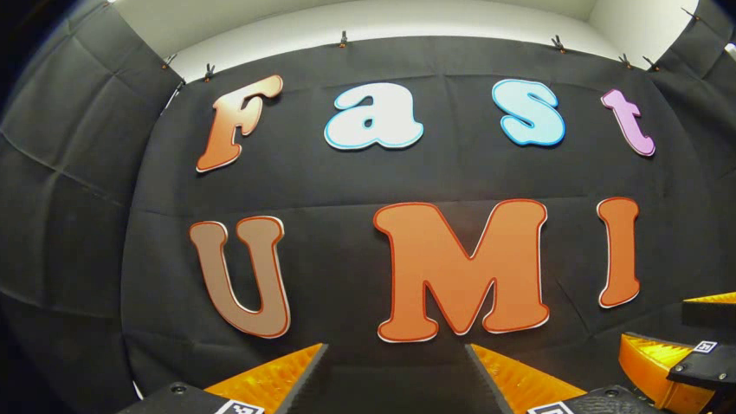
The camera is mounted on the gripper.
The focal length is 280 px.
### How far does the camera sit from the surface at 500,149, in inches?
The depth is 22.5 inches.

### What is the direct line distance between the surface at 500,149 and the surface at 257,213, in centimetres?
About 58.2 centimetres.

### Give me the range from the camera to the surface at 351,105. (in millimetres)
It's about 676 millimetres away.

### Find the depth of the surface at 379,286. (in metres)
Roughly 0.521 metres.

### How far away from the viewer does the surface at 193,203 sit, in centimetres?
It's about 64.5 centimetres away.

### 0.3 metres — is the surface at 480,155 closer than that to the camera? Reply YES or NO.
NO.

